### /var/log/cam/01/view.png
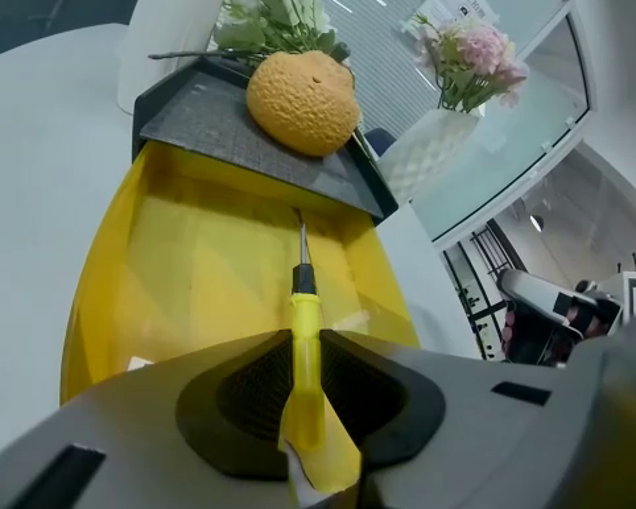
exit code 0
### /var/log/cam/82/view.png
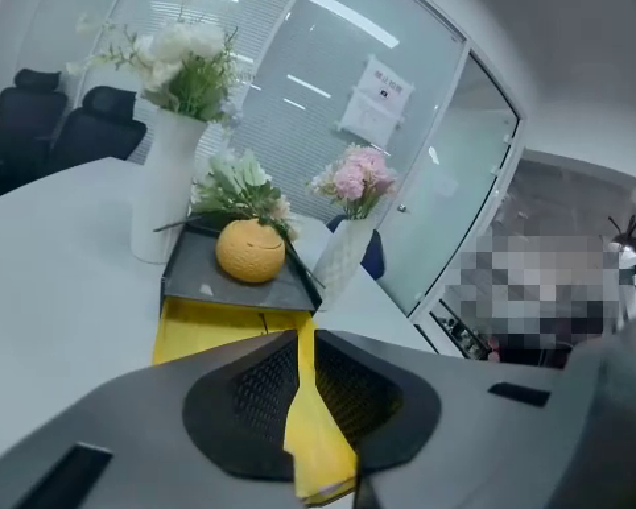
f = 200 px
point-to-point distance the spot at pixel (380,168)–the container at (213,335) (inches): 12.6
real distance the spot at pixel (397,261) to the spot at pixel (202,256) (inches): 82.0
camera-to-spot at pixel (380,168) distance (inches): 10.3
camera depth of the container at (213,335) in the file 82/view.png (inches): 9.0
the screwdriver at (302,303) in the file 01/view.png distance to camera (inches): 4.5
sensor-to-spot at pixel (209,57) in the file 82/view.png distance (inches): 4.9
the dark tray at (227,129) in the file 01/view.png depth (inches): 4.4
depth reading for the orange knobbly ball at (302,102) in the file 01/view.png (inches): 4.2
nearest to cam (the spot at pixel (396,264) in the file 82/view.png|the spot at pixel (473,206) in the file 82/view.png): spot at pixel (473,206) in the file 82/view.png
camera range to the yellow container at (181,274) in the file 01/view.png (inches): 4.2
